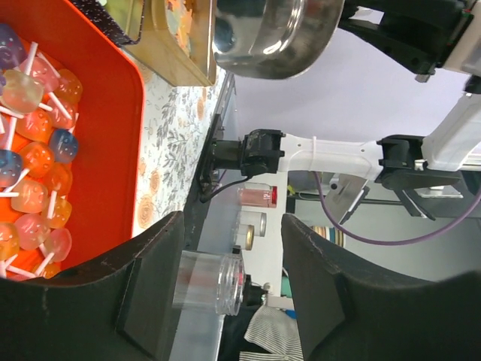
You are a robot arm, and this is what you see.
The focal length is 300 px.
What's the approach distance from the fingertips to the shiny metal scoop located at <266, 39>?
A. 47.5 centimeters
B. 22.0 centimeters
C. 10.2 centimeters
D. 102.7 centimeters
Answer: B.
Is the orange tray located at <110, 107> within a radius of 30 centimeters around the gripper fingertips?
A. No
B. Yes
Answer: B.
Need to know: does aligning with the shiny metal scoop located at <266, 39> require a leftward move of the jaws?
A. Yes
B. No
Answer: B.
